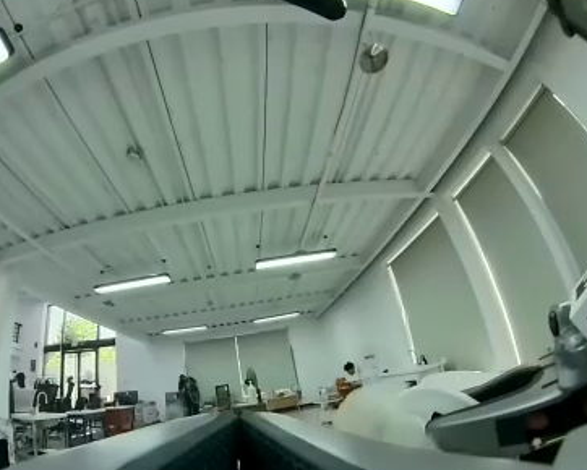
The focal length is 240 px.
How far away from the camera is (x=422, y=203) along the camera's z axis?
350.3 centimetres

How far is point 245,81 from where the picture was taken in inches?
65.81

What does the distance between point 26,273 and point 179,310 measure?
3023 mm

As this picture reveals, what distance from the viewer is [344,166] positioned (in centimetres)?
271.1

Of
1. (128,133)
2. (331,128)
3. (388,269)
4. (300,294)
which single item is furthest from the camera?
(300,294)

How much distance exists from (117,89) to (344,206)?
271.3cm

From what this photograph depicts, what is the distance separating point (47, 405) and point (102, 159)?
371.5cm

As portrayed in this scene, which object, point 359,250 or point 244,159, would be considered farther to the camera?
point 359,250

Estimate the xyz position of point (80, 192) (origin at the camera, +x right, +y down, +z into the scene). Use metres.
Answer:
(-1.982, -0.524, 1.832)

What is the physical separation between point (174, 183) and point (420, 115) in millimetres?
2449

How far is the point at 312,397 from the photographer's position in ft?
15.513

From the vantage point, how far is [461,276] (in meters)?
2.999

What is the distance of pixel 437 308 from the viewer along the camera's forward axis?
3352 millimetres

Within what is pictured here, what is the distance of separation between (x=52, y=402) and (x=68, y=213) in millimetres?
3171

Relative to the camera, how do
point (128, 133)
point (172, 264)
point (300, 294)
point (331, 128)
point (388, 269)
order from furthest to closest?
point (300, 294) > point (388, 269) > point (172, 264) > point (331, 128) > point (128, 133)

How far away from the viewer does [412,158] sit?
282.1 cm

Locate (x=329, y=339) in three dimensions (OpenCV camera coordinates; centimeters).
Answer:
(91.9, 237.9, 541.9)

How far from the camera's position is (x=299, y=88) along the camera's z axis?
1.831 meters

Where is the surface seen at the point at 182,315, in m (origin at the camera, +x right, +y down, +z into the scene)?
(-2.366, 1.693, 4.691)

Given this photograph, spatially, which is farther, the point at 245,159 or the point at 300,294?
the point at 300,294

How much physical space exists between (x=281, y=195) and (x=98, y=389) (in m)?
5.328

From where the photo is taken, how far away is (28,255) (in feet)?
6.136
